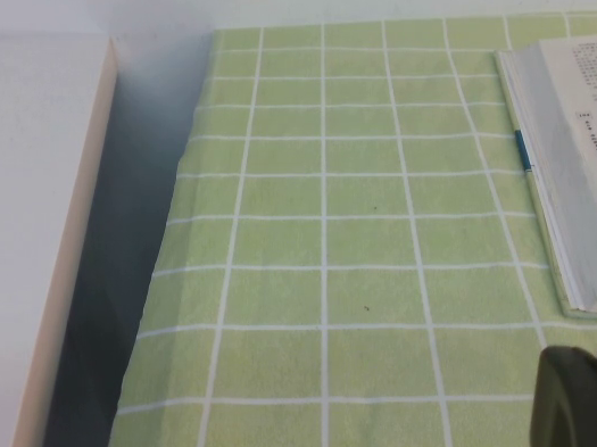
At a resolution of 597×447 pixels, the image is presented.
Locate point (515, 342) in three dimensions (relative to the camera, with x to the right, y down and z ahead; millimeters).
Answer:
(103, 57, 324)

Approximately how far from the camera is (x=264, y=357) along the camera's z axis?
0.326 metres

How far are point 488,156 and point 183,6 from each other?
30.0cm

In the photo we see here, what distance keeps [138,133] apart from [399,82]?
0.924ft

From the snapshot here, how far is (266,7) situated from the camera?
59.2 cm

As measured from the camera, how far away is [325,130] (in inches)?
18.79

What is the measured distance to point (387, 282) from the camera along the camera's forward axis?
1.181 feet

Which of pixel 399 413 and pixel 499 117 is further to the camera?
pixel 499 117

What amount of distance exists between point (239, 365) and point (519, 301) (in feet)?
0.468

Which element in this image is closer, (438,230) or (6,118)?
(438,230)

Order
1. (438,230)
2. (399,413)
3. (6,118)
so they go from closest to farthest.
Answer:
1. (399,413)
2. (438,230)
3. (6,118)

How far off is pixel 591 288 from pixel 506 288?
40 millimetres

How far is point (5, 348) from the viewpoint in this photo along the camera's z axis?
1.122ft

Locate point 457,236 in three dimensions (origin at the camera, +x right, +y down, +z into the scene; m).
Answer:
(0.090, 0.007, 0.385)

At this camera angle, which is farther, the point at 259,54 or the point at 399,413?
the point at 259,54

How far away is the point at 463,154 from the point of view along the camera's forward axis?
0.447 metres

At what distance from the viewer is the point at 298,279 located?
1.199 feet

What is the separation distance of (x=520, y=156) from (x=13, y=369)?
0.317 meters

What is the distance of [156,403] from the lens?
310 millimetres

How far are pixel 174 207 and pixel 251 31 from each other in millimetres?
241

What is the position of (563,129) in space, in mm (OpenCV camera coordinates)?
(172, -61, 443)

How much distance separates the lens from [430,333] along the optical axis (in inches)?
13.03

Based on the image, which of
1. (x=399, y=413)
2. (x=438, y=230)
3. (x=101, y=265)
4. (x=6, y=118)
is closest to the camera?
(x=399, y=413)
